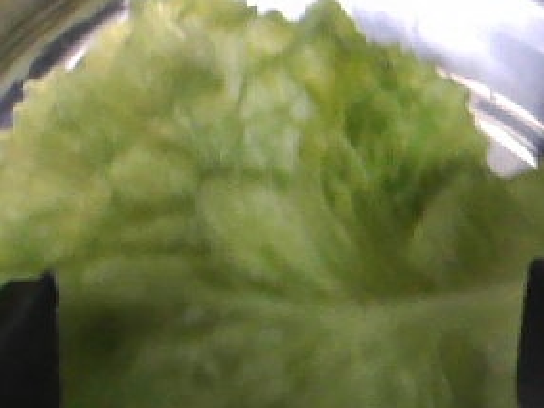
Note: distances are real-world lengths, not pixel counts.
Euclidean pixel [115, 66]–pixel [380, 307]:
80 mm
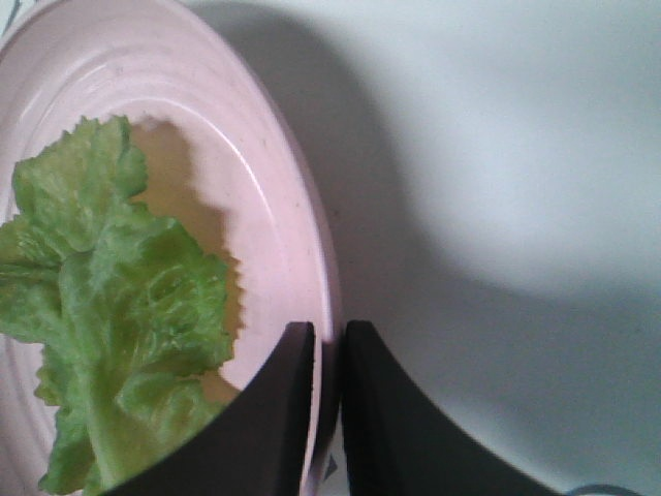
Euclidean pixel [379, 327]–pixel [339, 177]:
52 mm
